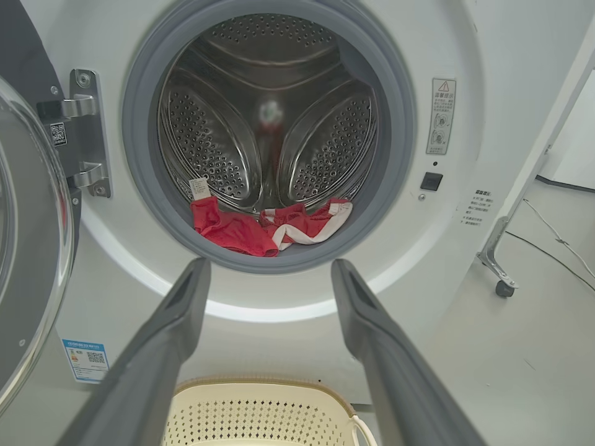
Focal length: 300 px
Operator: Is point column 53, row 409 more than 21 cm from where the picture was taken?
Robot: Yes.
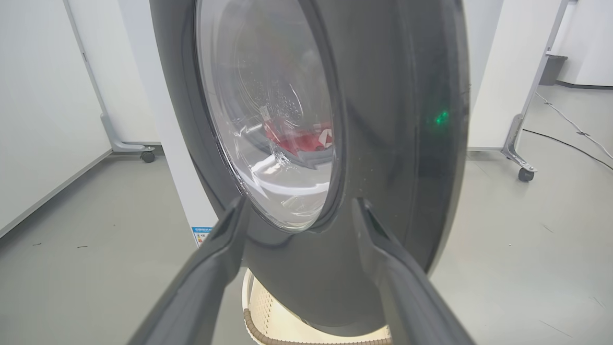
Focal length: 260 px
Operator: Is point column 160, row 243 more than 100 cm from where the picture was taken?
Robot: No.
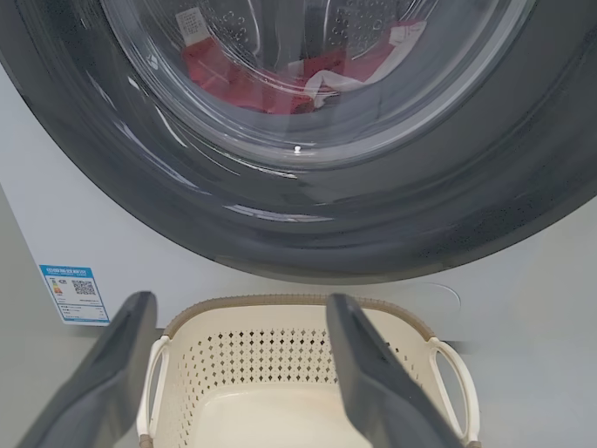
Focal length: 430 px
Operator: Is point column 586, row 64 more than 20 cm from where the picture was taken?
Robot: Yes.
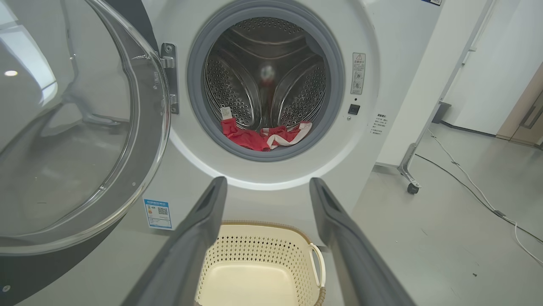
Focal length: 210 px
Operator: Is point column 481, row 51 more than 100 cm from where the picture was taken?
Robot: Yes.
